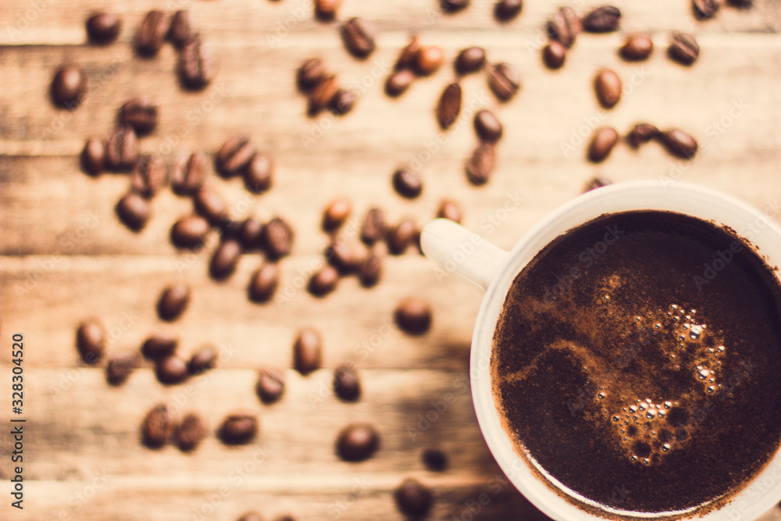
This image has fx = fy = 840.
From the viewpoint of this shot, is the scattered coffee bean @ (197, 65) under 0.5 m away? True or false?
True.
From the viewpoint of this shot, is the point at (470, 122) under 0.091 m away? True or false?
False.
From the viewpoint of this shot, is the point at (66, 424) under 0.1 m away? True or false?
False.
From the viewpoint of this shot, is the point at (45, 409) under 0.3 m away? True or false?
True.
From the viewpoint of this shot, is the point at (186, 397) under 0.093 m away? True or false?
False.
